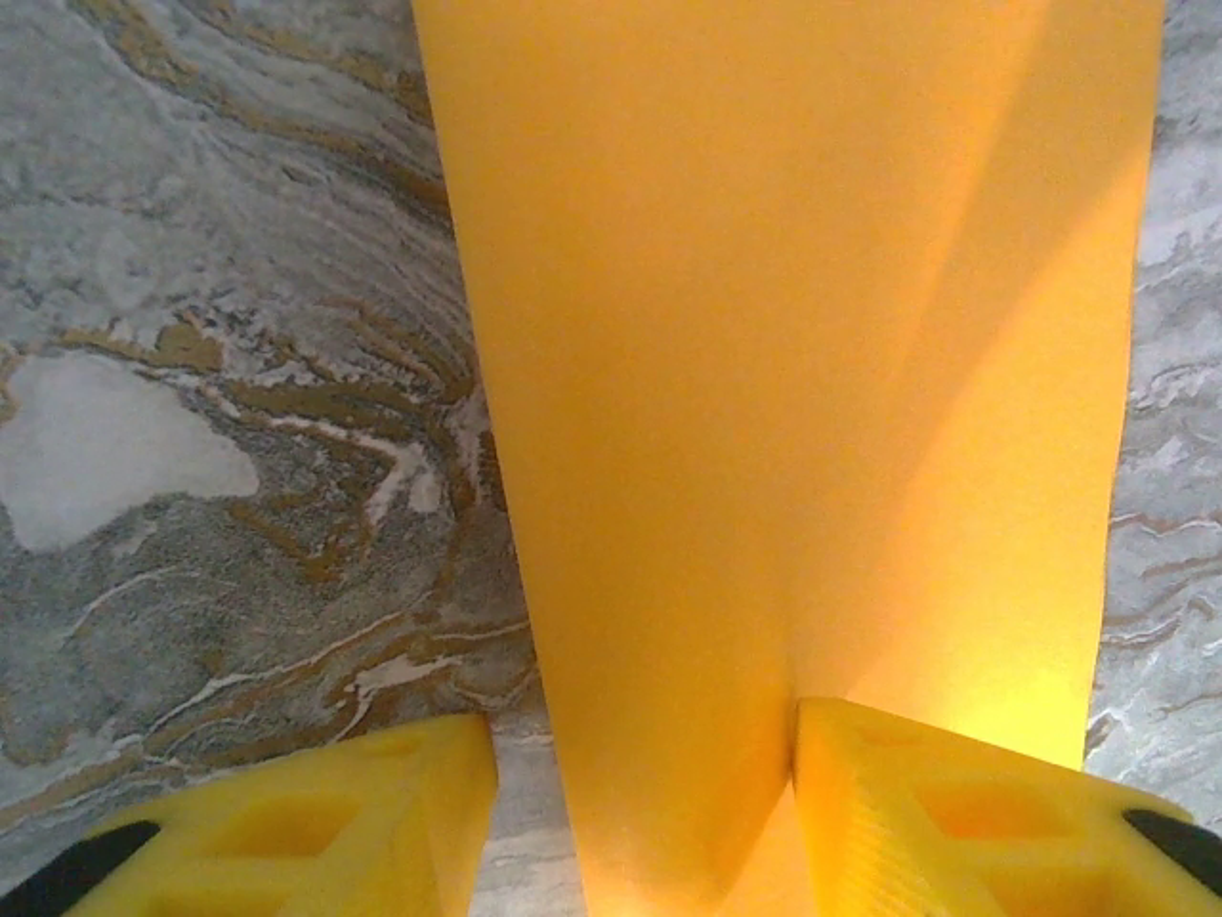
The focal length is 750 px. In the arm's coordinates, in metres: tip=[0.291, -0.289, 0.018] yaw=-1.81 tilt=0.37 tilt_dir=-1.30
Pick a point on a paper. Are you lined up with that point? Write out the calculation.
Paper: at (802, 381)
Going straight down, the gripper lands at: (627, 734)
Error right in the image ~ 0.022 m
Error up in the image ~ 0.044 m
Image right, in the arm's axes = (cos(yaw), sin(yaw)) = (cos(-1.81), sin(-1.81)) = (-0.237, -0.972)
Image up, in the arm's axes = (-sin(yaw), cos(yaw)) = (0.972, -0.237)
Move = error right * image right + error up * image up = 0.022 * (-0.237, -0.972) + 0.044 * (0.972, -0.237) = (0.038, -0.032) m
Target = tip + move = (0.291, -0.289) + (0.038, -0.032) = (0.329, -0.321) m
Distance to move = sqrt(0.038**2 + (-0.032)**2) = 0.050 m
Lined up (within 0.02 m)? 0.050 >= 0.02, so no
